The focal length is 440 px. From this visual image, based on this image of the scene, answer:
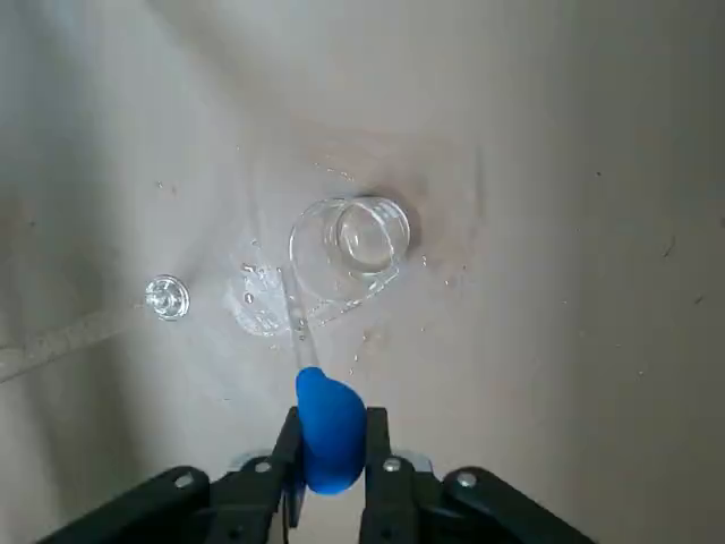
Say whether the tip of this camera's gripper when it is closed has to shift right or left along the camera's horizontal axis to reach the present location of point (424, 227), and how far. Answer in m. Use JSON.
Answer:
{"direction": "right", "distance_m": 0.073}

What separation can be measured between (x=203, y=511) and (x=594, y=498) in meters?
0.531

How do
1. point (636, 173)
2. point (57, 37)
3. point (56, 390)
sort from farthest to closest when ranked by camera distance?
1. point (56, 390)
2. point (57, 37)
3. point (636, 173)

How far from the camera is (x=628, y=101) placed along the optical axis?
0.401 meters

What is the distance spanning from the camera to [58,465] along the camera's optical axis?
0.670 metres

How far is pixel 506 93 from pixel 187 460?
0.611 m

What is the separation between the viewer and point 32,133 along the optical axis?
22.03 inches

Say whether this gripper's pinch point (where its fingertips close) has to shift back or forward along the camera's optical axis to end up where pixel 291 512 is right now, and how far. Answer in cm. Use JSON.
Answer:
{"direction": "back", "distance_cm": 3.6}

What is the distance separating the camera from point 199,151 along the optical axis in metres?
0.510

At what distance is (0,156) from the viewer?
0.578 meters

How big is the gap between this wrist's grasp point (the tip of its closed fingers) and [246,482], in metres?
0.058

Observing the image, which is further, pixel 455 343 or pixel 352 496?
pixel 352 496

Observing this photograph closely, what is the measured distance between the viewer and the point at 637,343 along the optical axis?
17.40 inches

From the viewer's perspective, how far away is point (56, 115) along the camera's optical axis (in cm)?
54.6

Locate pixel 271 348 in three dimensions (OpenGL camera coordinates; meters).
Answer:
(-0.114, -0.092, -0.542)

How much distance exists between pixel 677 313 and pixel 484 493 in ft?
1.430

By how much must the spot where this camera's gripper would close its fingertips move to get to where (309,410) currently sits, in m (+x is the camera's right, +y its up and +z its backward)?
(-0.008, 0.012, 0.019)

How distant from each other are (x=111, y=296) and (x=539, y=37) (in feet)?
1.930

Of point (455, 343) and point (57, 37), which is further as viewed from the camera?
point (57, 37)

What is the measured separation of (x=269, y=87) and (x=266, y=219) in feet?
0.471

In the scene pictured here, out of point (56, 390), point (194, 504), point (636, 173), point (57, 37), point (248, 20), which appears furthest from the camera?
point (56, 390)

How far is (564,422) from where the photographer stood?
0.476m

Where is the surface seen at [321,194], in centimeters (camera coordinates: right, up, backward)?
(-4.8, 8.8, -48.7)

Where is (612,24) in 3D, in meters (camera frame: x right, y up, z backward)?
(0.224, 0.225, -0.392)

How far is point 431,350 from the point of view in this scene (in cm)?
49.5

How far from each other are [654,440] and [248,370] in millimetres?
465

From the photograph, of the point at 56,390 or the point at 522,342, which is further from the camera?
the point at 56,390
